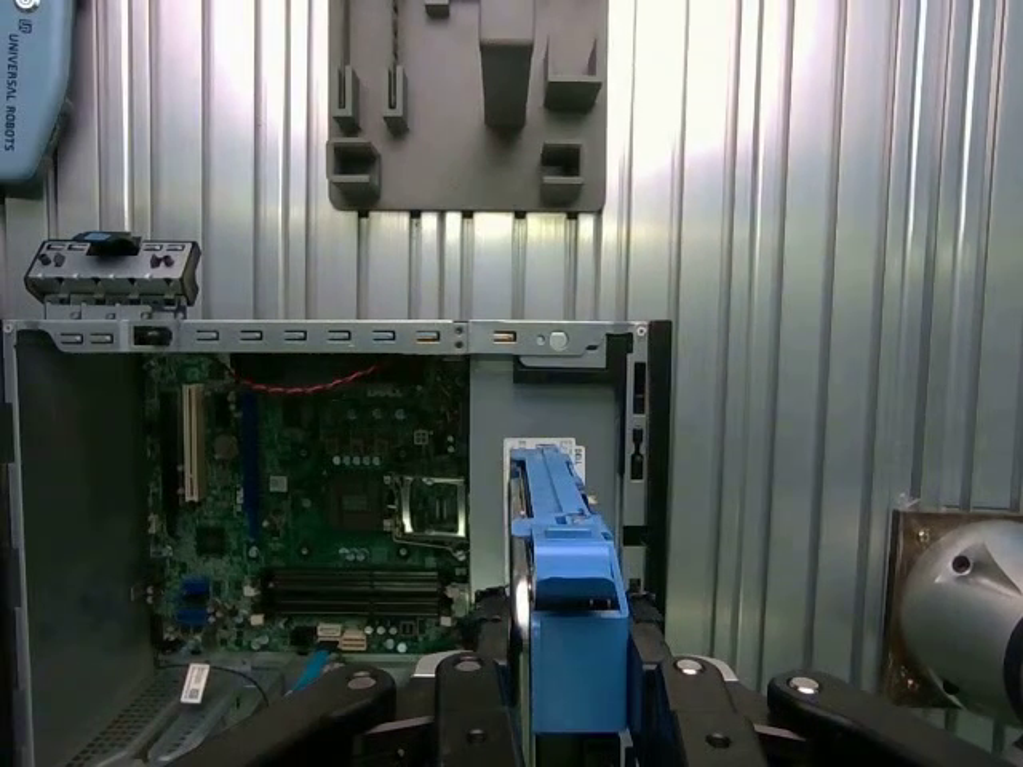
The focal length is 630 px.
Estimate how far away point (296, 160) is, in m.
0.48
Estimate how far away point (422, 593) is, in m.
0.47
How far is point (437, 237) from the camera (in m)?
0.48
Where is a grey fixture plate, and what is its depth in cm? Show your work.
Position in the image: (449, 163)
Endpoints: (330, 103), (605, 106)
Size in pixels = √((605 − 330)² + (106 − 103)²) = 275 px
Real size ≈ 20.0 cm
Distance from the camera = focal length × real size ÷ size in pixels = 630 × 20.0 ÷ 275 = 45.8 cm
